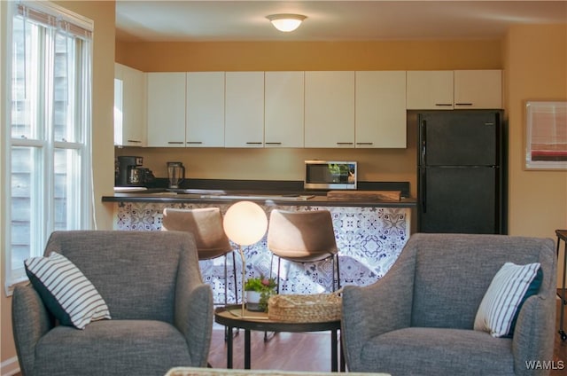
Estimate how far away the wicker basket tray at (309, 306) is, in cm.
322.3
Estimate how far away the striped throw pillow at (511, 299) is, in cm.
305.8
